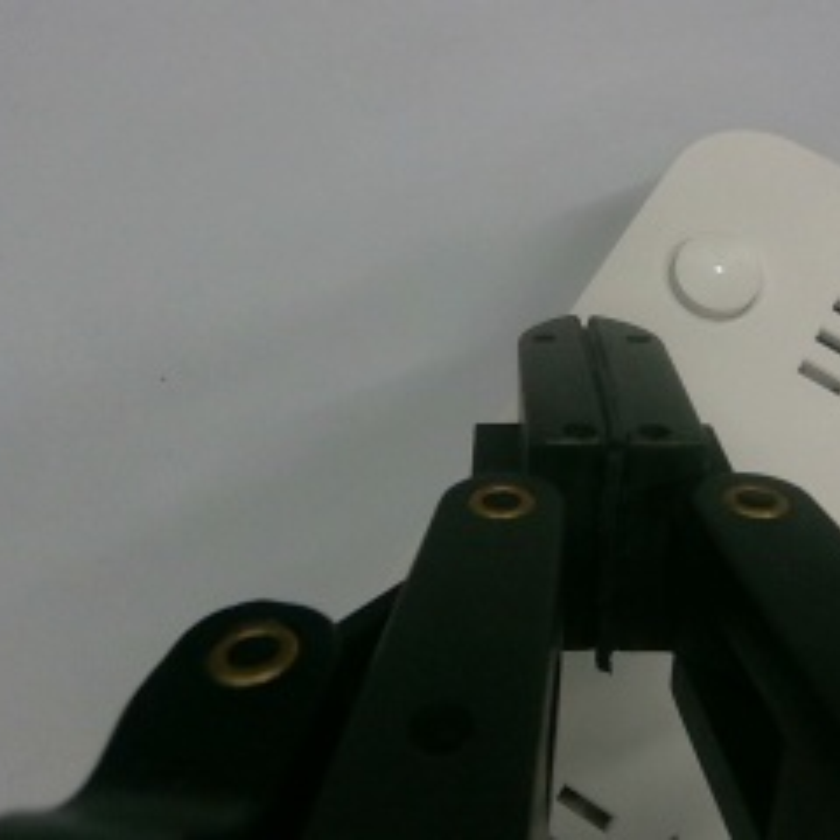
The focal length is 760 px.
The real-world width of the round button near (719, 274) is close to 1.5 cm.
